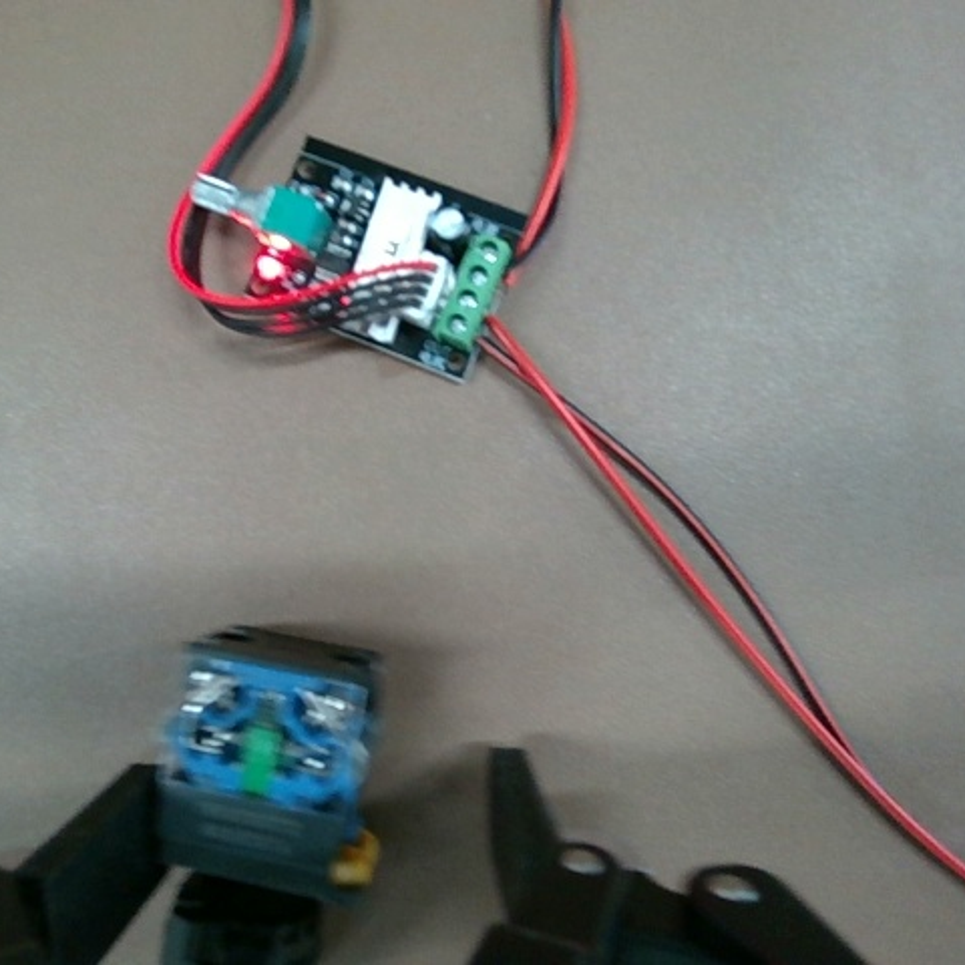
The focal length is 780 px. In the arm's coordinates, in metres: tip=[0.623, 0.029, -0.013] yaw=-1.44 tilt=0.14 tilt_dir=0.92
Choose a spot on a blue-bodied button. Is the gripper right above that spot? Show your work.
Blue-bodied button: pixel (262, 756)
Spot straight below the gripper: (329, 785)
Gap right in the picture ≈ -0.005 m
Gap up in the picture ≈ 0.018 m
Picture right, in the arm's axes = (cos(yaw), sin(yaw)) = (cos(-1.44), sin(-1.44)) = (0.130, -0.991)
Picture up, in the arm's axes = (-sin(yaw), cos(yaw)) = (0.991, 0.130)
Move = gap right · picture right + gap up · picture up = -0.005 · (0.130, -0.991) + 0.018 · (0.991, 0.130) = (0.017, 0.007) m
Target = tip + move = (0.623, 0.029) + (0.017, 0.007) = (0.640, 0.036) m
Length of the move = √(0.017² + 0.007²) = 0.018 m
Lined up (within 0.02 m)? 0.018 < 0.02, so yes
